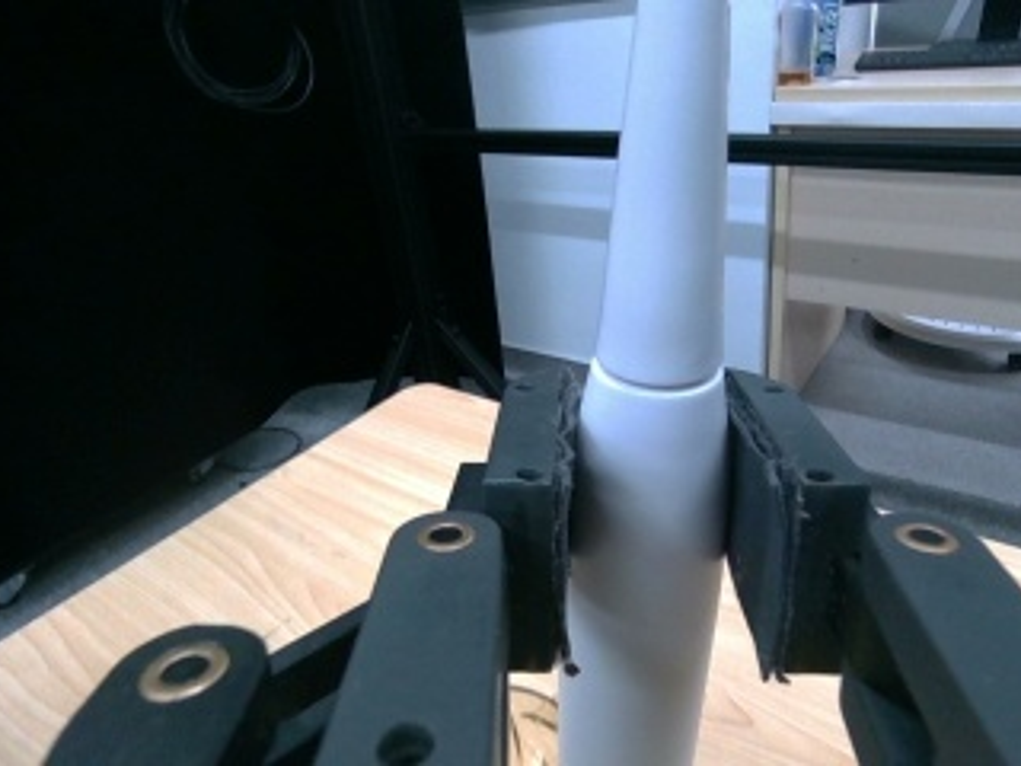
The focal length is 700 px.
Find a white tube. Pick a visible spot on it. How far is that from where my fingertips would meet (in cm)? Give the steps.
Where the fingertips would meet: at (637, 423), depth ≈ 11.2 cm
White tube: at (646, 531), depth ≈ 9.0 cm
Forward = object depth - fingertip depth = 9.0 - 11.2 = -2.2 cm
Right of the fingertips ≈ -0.1 cm
Down from the fingertips ≈ 1.3 cm
Distance = √(forward² + right² + down²) = √((-2.2)² + (-0.1)² + 1.3²) = 2.6 cm
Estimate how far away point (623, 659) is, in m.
0.098
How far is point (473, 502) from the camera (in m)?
0.082
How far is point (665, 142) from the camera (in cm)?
7.6
